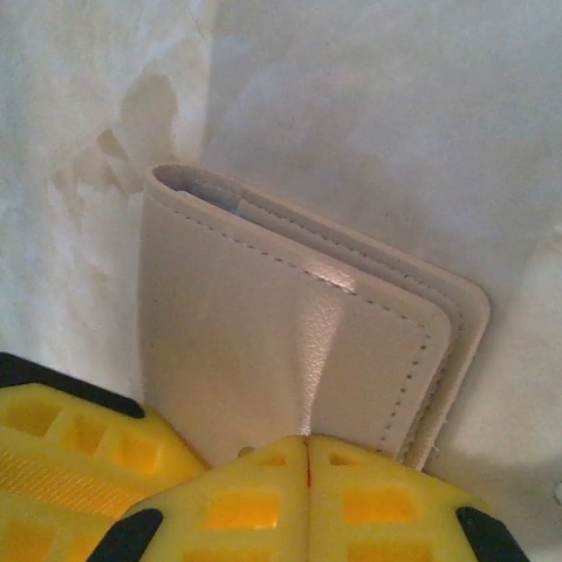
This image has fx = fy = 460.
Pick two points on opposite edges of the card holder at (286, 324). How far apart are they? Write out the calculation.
Actual size ≈ 7.2 cm
Opposite edges: (139, 284), (444, 417)
Apparent size = sqrt((444 - 139)^2 + (417 - 284)^2) = 333 px
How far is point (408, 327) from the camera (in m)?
0.076
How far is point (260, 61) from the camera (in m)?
0.095
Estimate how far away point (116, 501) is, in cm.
9.3
